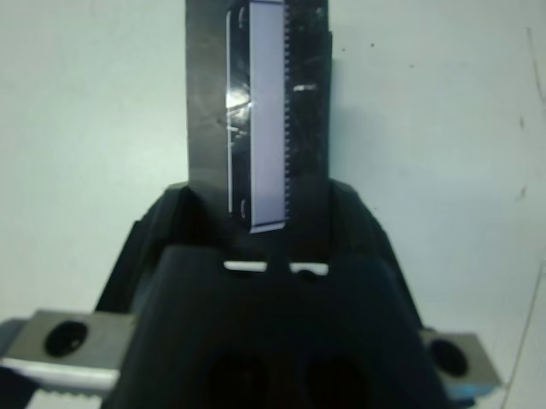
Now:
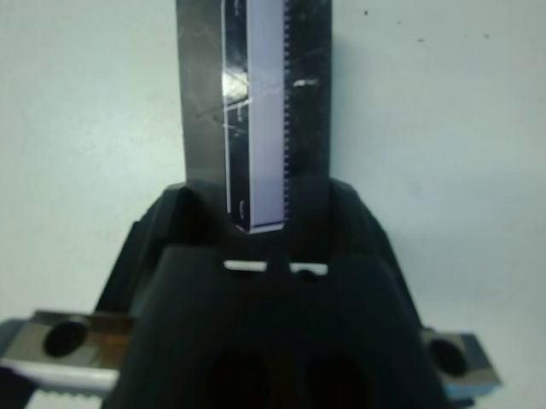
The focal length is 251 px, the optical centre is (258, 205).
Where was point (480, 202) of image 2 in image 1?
[450, 184]
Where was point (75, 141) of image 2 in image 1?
[160, 114]
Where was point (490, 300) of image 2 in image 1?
[456, 261]
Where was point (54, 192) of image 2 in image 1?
[140, 147]
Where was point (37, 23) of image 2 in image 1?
[143, 32]
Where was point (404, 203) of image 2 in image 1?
[391, 179]
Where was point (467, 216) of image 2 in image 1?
[439, 194]
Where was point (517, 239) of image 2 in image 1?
[479, 216]
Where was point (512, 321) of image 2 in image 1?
[475, 281]
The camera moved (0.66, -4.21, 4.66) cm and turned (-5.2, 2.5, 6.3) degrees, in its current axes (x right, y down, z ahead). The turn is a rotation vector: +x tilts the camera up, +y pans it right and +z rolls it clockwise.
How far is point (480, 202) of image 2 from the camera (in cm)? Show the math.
Match in image 1: (450, 184)
Lens distortion: small
Without the rotation = (450, 184) rotated by (5.2, -2.5, -6.3) degrees = (431, 142)
Shift in y = 142 − 202 = -60 px
Pixels from centre = 142 − 205 = -63 px
Depth = (focal length × move down − pixels from centre × move ahead) ÷ shift = (251 × (-4.21) − (-63) × 4.66) ÷ (-60) = (-1056.71 − (-293.58)) ÷ (-60) = -763.13 ÷ (-60) = 12.7 cm
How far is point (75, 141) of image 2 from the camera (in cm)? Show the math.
Match in image 1: (160, 114)
Lens distortion: small
Without the rotation = (160, 114) rotated by (5.2, -2.5, -6.3) degrees = (132, 98)
Shift in x = 132 − 75 = 57 px
Pixels from centre = 132 − 258 = -126 px
Depth = (focal length × move right − pixels from centre × move ahead) ÷ shift = (251 × 0.66 − (-126) × 4.66) ÷ 57 = (165.66 − (-587.16)) ÷ 57 = 752.82 ÷ 57 = 13.2 cm
